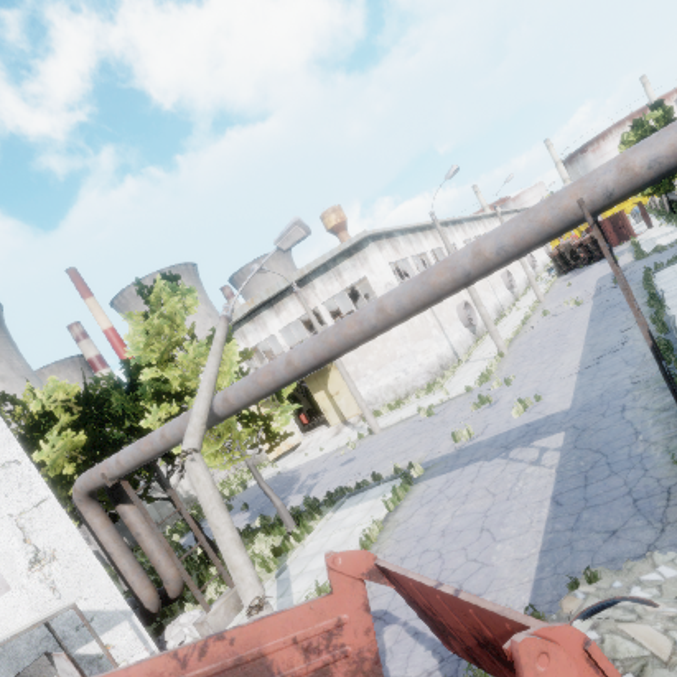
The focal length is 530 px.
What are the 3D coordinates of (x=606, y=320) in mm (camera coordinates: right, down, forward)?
(12610, -792, 23743)

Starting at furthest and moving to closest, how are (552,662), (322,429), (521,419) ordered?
(322,429), (521,419), (552,662)

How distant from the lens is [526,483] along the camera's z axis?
11877mm

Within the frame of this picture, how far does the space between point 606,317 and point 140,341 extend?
2036 cm

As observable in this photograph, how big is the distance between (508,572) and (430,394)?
2121cm

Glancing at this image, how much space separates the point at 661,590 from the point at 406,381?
2709 cm

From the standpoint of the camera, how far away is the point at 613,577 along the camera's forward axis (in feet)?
23.2

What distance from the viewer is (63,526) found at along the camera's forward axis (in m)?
13.3

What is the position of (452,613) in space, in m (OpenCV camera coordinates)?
(1.00, 2.42, 4.30)

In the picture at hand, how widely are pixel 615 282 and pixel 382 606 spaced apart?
94.2 ft

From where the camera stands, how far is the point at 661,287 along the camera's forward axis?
24.1 metres

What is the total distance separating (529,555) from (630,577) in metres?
2.23

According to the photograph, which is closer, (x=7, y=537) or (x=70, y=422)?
(x=7, y=537)

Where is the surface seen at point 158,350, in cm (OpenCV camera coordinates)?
(-571, 49, 1782)

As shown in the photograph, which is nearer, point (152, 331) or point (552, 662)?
point (552, 662)

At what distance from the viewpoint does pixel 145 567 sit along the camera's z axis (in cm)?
2590

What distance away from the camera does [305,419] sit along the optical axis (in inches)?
1873

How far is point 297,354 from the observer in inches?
393

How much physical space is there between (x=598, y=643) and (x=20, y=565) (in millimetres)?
12498

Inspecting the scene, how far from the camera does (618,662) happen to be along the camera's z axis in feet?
14.8

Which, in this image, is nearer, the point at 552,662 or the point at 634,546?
the point at 552,662

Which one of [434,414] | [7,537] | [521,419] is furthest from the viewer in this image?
[434,414]

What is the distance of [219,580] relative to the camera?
55.1 feet
